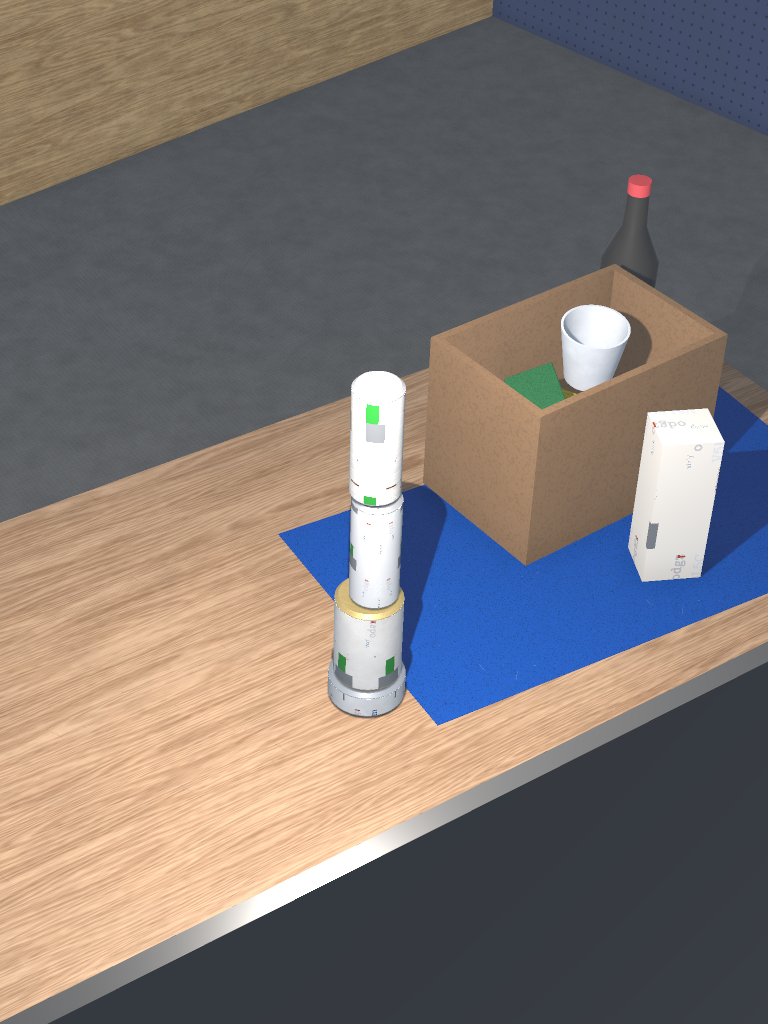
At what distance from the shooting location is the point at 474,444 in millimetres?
2208

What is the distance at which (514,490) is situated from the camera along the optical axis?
217.5cm

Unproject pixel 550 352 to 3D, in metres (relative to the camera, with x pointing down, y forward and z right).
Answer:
(-0.203, 2.342, 0.212)

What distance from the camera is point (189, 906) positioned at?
1796 millimetres

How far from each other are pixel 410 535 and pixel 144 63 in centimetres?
280.4

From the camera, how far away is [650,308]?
90.77 inches

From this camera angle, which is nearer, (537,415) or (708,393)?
(537,415)

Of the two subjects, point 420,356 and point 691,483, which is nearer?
point 691,483

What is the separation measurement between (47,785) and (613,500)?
2.557ft

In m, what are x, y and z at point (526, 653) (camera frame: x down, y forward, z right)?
(0.161, 2.094, 0.162)

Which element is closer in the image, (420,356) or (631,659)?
(631,659)

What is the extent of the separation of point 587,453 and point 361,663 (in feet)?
1.346

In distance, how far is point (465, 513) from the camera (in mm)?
2281

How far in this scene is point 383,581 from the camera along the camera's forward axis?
1900 mm

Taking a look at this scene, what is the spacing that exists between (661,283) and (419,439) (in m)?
2.139

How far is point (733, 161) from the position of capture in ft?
16.096

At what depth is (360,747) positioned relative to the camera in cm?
197.1
